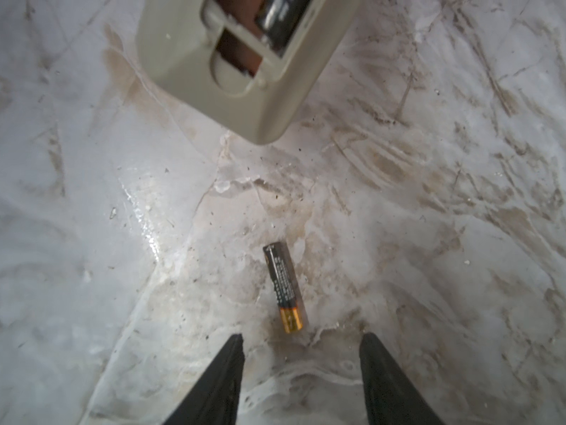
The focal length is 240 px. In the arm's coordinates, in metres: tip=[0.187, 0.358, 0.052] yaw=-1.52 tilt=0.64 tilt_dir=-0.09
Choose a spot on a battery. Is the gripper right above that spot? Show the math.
Battery: at (276, 253)
Where the gripper would land: (294, 326)
Error right in the picture ≈ -0.009 m
Error up in the picture ≈ 0.034 m
Picture right, in the arm's axes = (cos(yaw), sin(yaw)) = (cos(-1.52), sin(-1.52)) = (0.051, -0.999)
Picture up, in the arm's axes = (-sin(yaw), cos(yaw)) = (0.999, 0.051)
Move = error right · picture right + error up · picture up = -0.009 · (0.051, -0.999) + 0.034 · (0.999, 0.051) = (0.034, 0.011) m
Goal = tip + move = (0.187, 0.358) + (0.034, 0.011) = (0.221, 0.369) m
Distance to move = √(0.034² + 0.011²) = 0.036 m
Lined up (within 0.02 m)? 0.036 ≥ 0.02, so no
